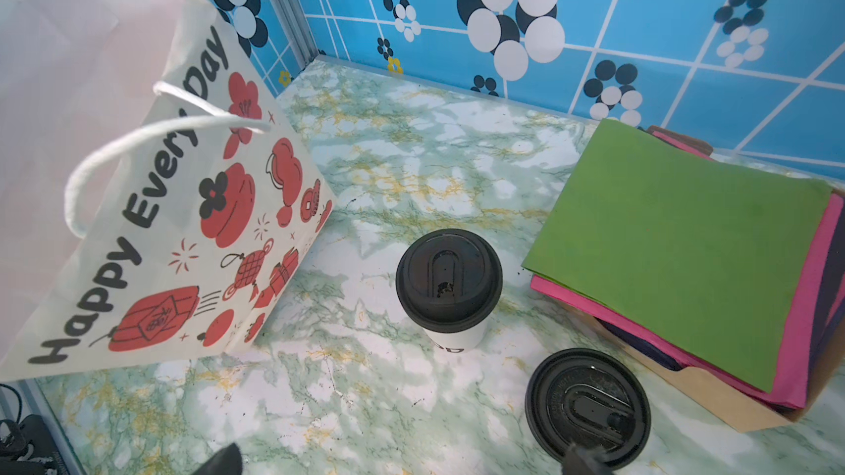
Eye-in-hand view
Holding the black lid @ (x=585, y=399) still, which way must the gripper be shifted, left or right as the camera sees it, to end up at the black lid?
A. right B. left
A.
Is a rightward sweep from the image centre the one that risks meeting the bag @ (x=215, y=207)?
A. yes B. no
B.
